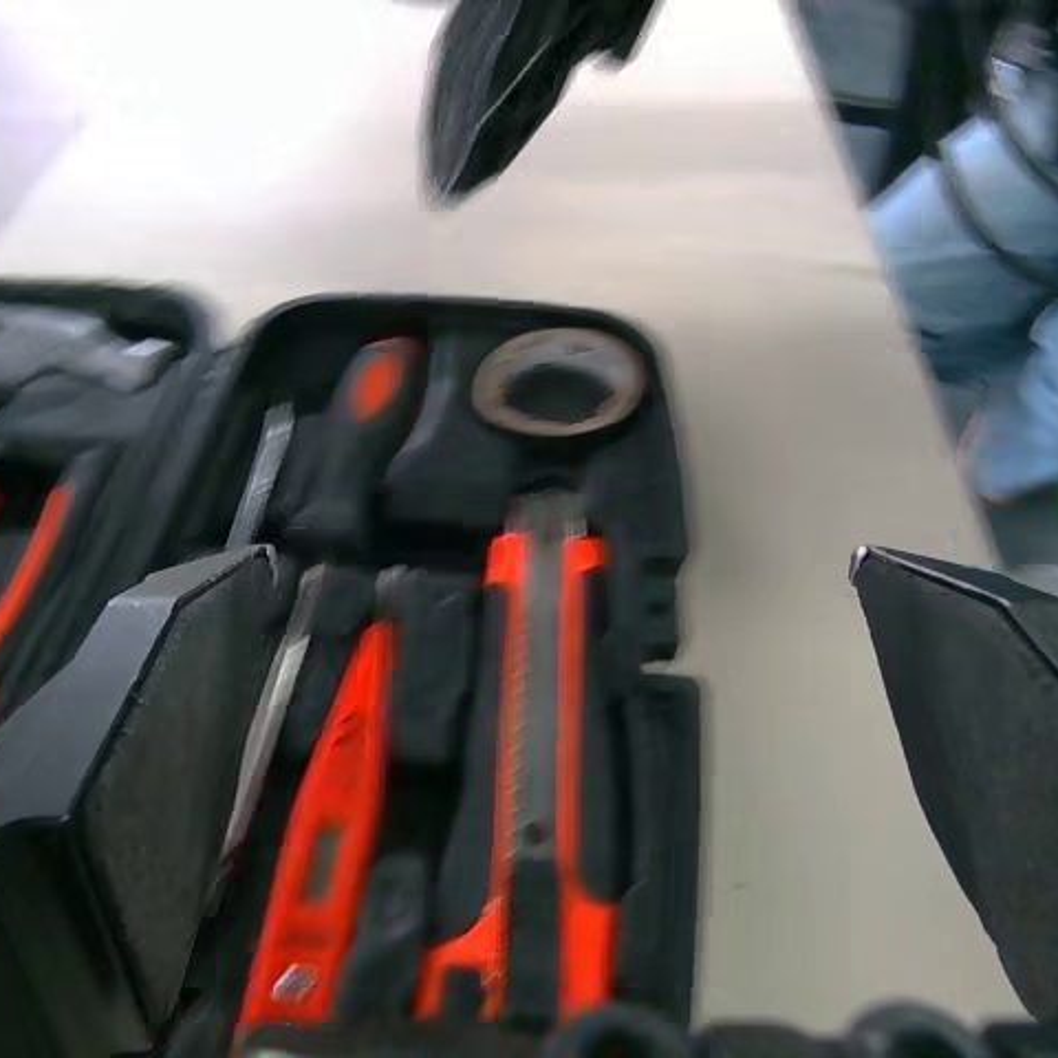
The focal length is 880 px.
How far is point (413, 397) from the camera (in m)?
0.274
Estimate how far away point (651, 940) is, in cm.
16.8
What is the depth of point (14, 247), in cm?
38.5
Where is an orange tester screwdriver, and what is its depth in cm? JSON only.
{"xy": [333, 825], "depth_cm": 18.6}
